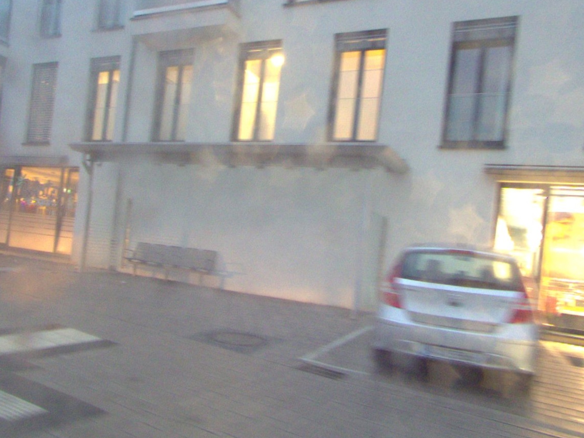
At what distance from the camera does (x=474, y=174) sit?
10.0 metres

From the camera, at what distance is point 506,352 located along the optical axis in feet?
16.5

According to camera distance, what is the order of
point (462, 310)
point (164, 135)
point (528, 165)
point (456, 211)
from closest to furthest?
point (462, 310)
point (528, 165)
point (456, 211)
point (164, 135)

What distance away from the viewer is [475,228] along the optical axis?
9910 millimetres

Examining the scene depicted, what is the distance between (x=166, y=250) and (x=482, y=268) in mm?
9261

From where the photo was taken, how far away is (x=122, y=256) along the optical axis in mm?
13232

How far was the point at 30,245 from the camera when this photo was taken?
15.3 m

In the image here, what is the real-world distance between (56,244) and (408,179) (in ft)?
34.4

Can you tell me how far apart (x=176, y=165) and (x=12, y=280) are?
5.00 metres

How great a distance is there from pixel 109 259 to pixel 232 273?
3.95 meters

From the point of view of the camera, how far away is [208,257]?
12346 millimetres

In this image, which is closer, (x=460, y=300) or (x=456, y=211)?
(x=460, y=300)

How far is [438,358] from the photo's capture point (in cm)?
515

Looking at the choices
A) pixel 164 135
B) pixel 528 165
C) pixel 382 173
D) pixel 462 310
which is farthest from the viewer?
pixel 164 135

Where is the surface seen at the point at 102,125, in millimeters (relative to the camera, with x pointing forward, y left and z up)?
(14584, 5501, 2606)

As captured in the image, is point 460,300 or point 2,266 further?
point 2,266

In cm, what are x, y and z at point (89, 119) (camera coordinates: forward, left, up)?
(1476, 595, 280)

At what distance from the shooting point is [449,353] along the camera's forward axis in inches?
202

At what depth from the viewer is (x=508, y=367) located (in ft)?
16.4

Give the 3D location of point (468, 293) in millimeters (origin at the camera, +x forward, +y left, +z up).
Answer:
(5220, -1798, -733)

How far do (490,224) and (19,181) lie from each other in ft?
45.2

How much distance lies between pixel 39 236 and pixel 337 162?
33.8 ft

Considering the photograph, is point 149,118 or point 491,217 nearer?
point 491,217
